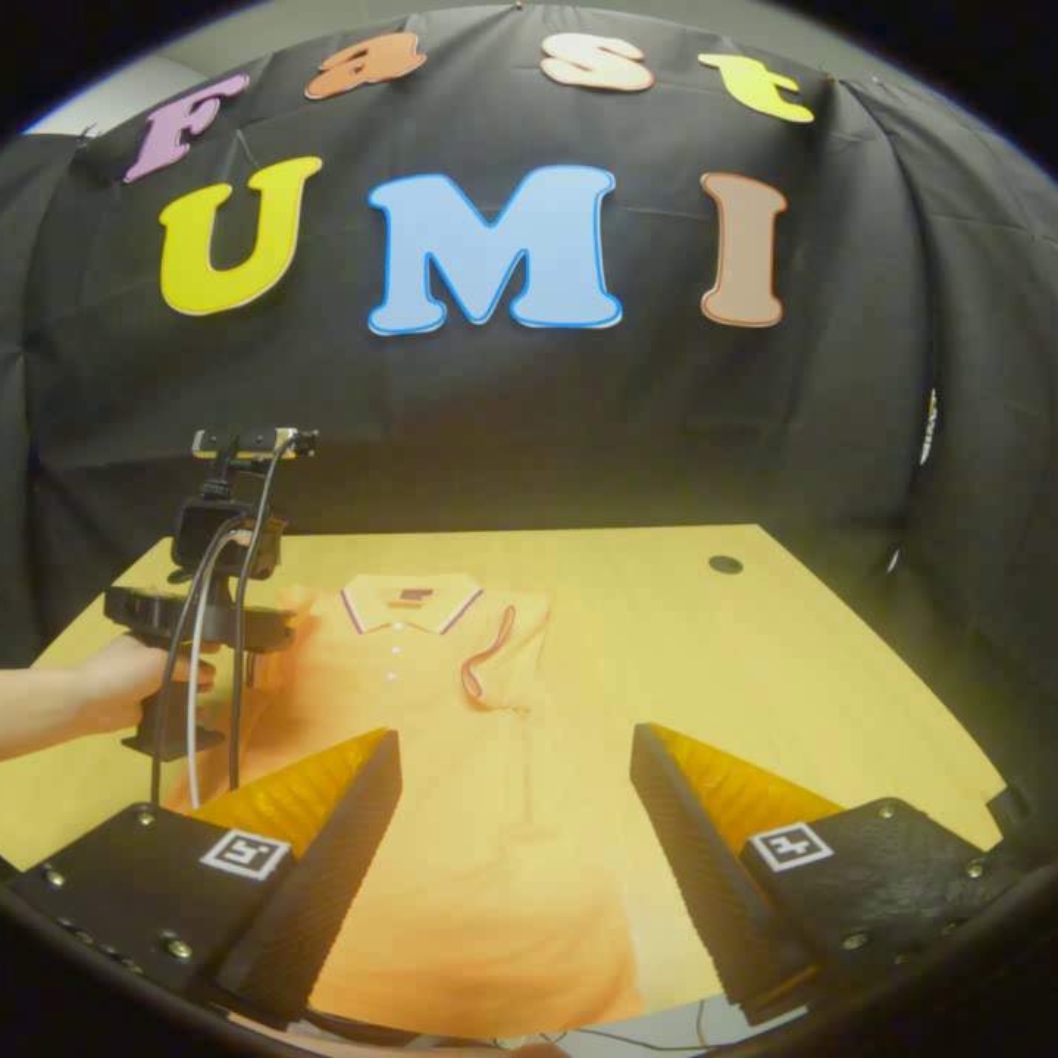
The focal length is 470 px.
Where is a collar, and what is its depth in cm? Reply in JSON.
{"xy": [415, 600], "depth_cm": 56.8}
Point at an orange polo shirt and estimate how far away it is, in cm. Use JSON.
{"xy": [513, 894], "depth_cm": 23.5}
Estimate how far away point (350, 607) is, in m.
0.545
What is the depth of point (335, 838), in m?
0.081
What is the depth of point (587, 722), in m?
0.399
